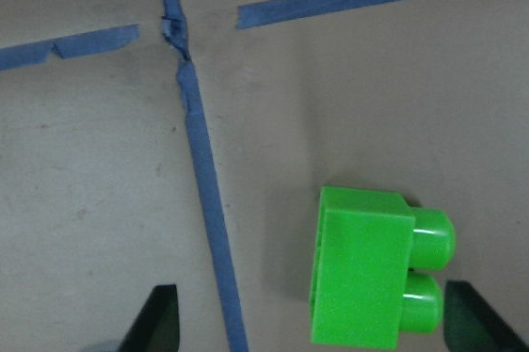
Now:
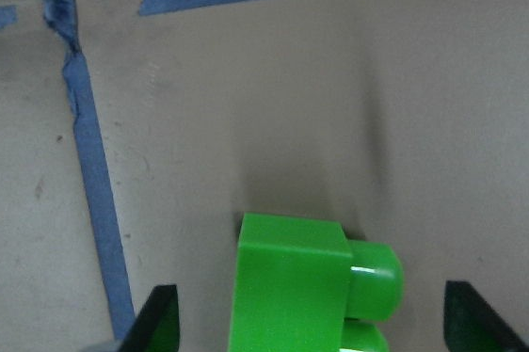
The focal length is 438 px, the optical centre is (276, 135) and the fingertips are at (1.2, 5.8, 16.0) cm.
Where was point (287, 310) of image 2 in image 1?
[361, 261]
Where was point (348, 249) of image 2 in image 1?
[410, 214]
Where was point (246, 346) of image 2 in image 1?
[330, 290]
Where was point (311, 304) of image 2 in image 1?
[381, 257]
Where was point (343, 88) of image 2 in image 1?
[403, 84]
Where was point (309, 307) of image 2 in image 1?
[380, 259]
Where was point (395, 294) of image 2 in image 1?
[448, 250]
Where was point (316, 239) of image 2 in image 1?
[384, 206]
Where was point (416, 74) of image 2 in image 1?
[465, 70]
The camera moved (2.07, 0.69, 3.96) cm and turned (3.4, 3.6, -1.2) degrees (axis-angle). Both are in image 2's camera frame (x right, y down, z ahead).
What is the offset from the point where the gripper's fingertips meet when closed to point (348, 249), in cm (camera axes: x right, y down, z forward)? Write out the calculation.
Match in image 1: (410, 214)
Lens distortion: small
Without the rotation = (410, 214) rotated by (-3.4, -3.6, 1.2) degrees = (380, 242)
Parallax in x = 380 − 348 = 32 px
Pixels from centre = 380 − 276 = 104 px
Depth = (focal length × move right − pixels from centre × move ahead) / parallax = (438 × 2.07 − 104 × 3.96) / 32 = (906.66 − 411.84) / 32 = 494.82 / 32 = 15.5 cm
Right of the camera = (x − centre x) × depth / focal length = (348 − 276) × 15.5 / 438 = 2.5 cm
Down from the camera = (y − centre y) × depth / focal length = (249 − 135) × 15.5 / 438 = 4.0 cm
Offset = (right, down, depth) − fingertips = (2.5, 4.0, 15.5) − (1.2, 5.8, 16.0) = (1.3, -1.8, -0.5) cm
If I closed now, would that point be between the fingertips? maybe
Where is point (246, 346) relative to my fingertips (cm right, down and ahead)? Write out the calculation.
Match in image 1: (330, 290)
Lens distortion: small
Without the rotation = (330, 290) rotated by (-3.4, -3.6, 1.2) degrees = (300, 320)
Parallax in x = 300 − 246 = 54 px
Pixels from centre = 300 − 276 = 24 px
Depth = (focal length × move right − pixels from centre × move ahead) / parallax = (438 × 2.07 − 24 × 3.96) / 54 = (906.66 − 95.04) / 54 = 811.62 / 54 = 15.0 cm
Right of the camera = (x − centre x) × depth / focal length = (246 − 276) × 15.0 / 438 = -1.0 cm
Down from the camera = (y − centre y) × depth / focal length = (346 − 135) × 15.0 / 438 = 7.2 cm
Offset = (right, down, depth) − fingertips = (-1.0, 7.2, 15.0) − (1.2, 5.8, 16.0) = (-2.2, 1.4, -1.0) cm
If I closed now, would that point be between the fingertips? maybe
